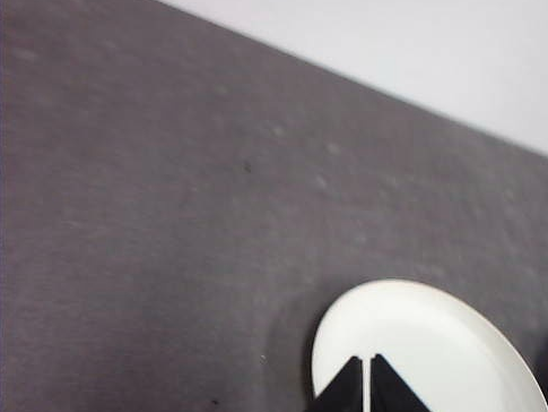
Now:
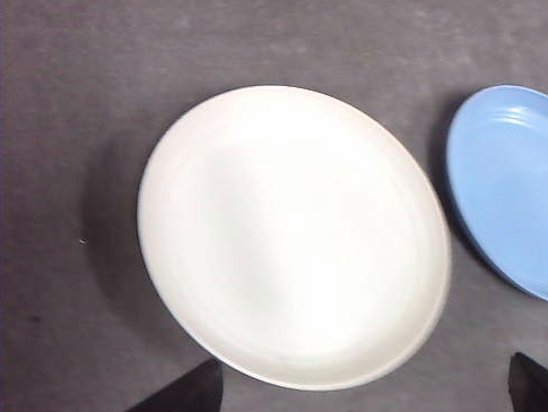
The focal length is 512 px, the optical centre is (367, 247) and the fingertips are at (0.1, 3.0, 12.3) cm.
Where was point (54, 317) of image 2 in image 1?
[228, 405]
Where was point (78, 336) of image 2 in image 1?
out of view
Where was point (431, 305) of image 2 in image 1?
out of view
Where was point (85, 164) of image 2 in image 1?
[278, 305]
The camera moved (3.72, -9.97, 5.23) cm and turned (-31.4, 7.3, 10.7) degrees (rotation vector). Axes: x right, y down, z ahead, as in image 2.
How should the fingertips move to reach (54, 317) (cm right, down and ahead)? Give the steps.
Match in image 1: (228, 405)
Lens distortion: small
With the camera's turn undone = (228, 405) rotated by (31.4, -7.3, -10.7) degrees = (165, 149)
Parallax in y = 149 − 317 = -168 px
Pixels from centre = 149 − 247 = -98 px
Depth = (focal length × move down − pixels from centre × move ahead) / parallax = (512 × (-9.97) − (-98) × 5.23) / (-168) = (-5104.64 − (-512.54)) / (-168) = -4592.1 / (-168) = 27.3 cm
Right of the camera = (x − centre x) × depth / focal length = (54 − 367) × 27.3 / 512 = -16.7 cm
Down from the camera = (y − centre y) × depth / focal length = (317 − 247) × 27.3 / 512 = 3.7 cm
From the fingertips = (right, down, depth) − fingertips = (-16.7, 3.7, 27.3) − (0.1, 3.0, 12.3) = (-16.8, 0.7, 15.0) cm
If I closed now, would that point be between the fingertips? no
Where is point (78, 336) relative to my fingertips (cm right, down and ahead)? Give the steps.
Match in image 1: out of view, so can't triangulate
Depth by eye ≈ 27.2 cm
Right of the camera = (x − centre x) × depth / focal length = (78 − 367) × 27.2 / 512 = -15.4 cm
Down from the camera = (y − centre y) × depth / focal length = (336 − 247) × 27.2 / 512 = 4.7 cm
From the fingertips = (right, down, depth) − fingertips = (-15.4, 4.7, 27.2) − (0.1, 3.0, 12.3) = (-15.5, 1.7, 14.9) cm
If I closed now, would that point be between the fingertips? no
